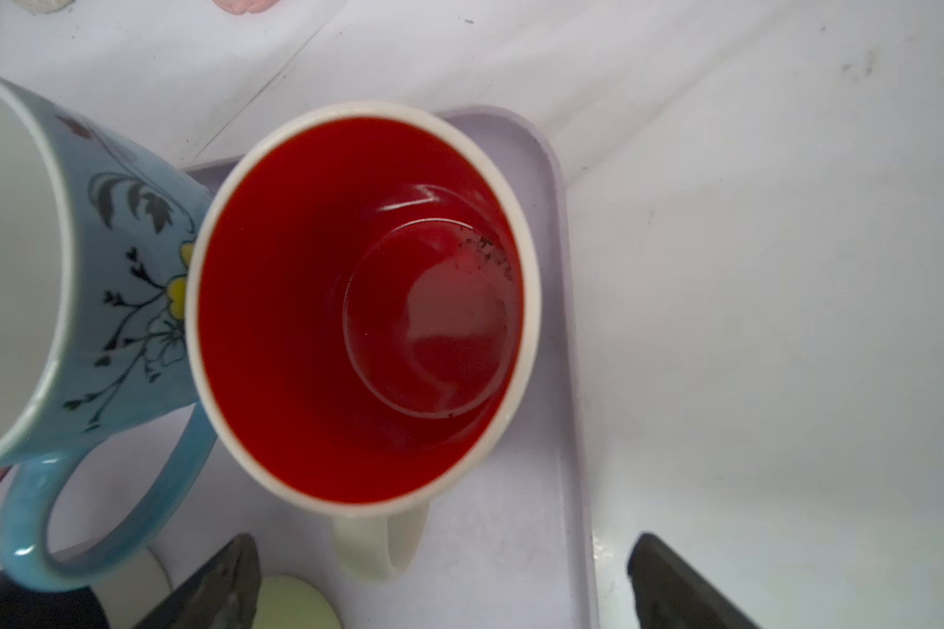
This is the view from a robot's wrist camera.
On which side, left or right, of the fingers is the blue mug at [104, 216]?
Left
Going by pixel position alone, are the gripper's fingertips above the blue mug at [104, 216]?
No
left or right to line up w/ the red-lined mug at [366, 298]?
Left
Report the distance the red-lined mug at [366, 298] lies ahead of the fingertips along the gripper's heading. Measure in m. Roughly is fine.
0.09 m
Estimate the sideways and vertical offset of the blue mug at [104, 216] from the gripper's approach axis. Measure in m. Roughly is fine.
Left 0.07 m; up 0.07 m
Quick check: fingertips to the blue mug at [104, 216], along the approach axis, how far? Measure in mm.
21 mm
